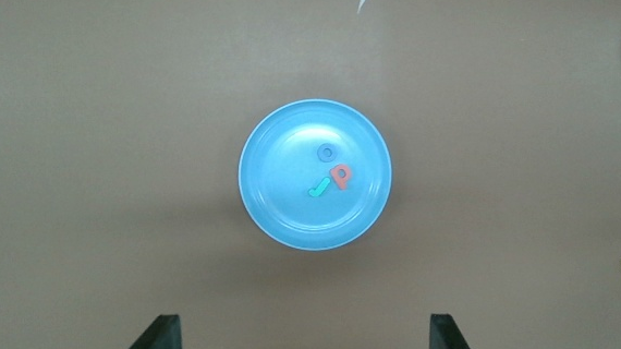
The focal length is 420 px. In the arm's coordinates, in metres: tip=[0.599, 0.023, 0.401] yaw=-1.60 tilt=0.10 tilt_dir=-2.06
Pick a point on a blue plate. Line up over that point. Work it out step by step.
Blue plate: at (314, 169)
Going straight down, the gripper lands at: (298, 171)
Offset right in the image ≈ 0.021 m
Offset up in the image ≈ 0.002 m
Image right, in the arm's axes = (cos(yaw), sin(yaw)) = (cos(-1.60), sin(-1.60)) = (-0.029, -1.000)
Image up, in the arm's axes = (-sin(yaw), cos(yaw)) = (1.000, -0.029)
Move = offset right × image right + offset up × image up = 0.021 × (-0.029, -1.000) + 0.002 × (1.000, -0.029) = (0.001, -0.021) m
Target = tip + move = (0.599, 0.023) + (0.001, -0.021) = (0.600, 0.002) m
Distance to move = √(0.001² + (-0.021)²) = 0.021 m
Lined up already (within 0.02 m)? 0.021 ≥ 0.02, so no
